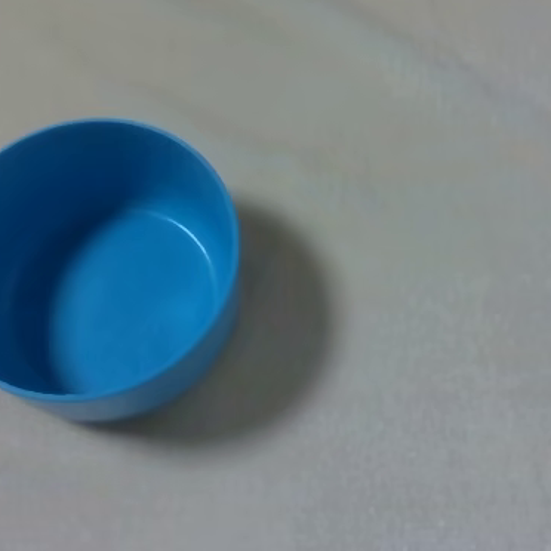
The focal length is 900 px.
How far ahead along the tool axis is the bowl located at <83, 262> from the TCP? 9.9 in from the fingertips.
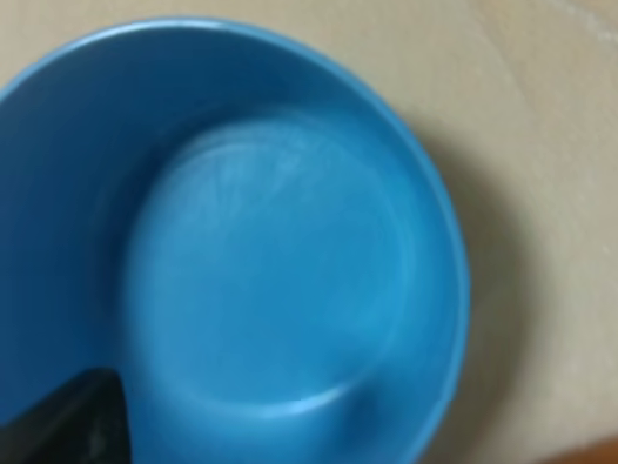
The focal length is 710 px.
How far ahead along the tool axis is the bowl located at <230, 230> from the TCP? 3.2 in from the fingertips.
